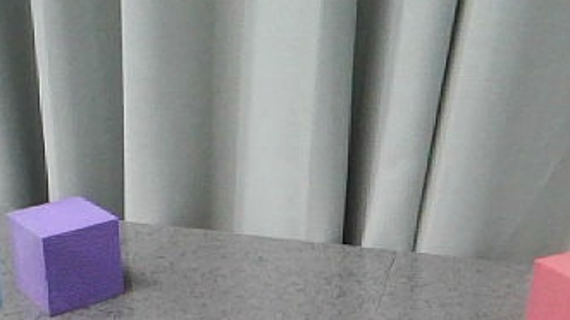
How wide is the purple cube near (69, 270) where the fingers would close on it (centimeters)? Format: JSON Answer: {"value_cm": 7.5}
